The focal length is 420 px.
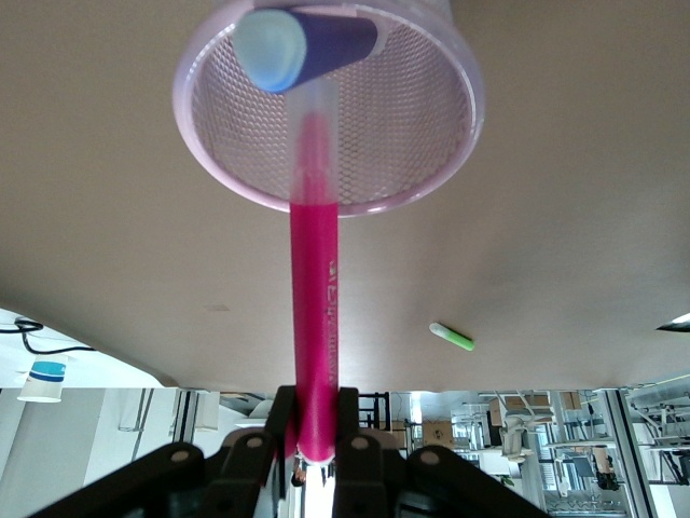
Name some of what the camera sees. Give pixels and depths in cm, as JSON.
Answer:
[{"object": "pink holder", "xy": [205, 151], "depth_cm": 12.5}, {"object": "magenta pen", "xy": [317, 313], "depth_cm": 12.2}, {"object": "dark blue pen", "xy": [307, 45], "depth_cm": 7.7}]

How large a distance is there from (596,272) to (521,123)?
0.273m

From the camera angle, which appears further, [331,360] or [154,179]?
[154,179]

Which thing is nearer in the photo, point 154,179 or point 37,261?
point 154,179

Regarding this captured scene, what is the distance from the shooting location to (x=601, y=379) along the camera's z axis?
1002 millimetres

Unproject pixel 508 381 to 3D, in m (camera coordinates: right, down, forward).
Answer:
(0.391, 0.294, 1.012)

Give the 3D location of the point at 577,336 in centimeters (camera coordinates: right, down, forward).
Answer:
(36.9, 12.1, 66.7)

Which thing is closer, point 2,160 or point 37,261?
point 2,160

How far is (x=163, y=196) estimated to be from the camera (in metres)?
0.320

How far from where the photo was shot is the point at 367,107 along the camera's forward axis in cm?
12.3

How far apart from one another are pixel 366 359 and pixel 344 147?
2.376ft

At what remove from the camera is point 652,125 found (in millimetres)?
254

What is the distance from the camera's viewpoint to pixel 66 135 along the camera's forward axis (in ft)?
0.853

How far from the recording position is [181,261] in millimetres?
421

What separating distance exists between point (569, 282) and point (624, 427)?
93.1 cm

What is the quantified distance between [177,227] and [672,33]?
13.94 inches

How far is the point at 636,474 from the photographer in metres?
1.060

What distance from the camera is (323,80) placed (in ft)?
0.323
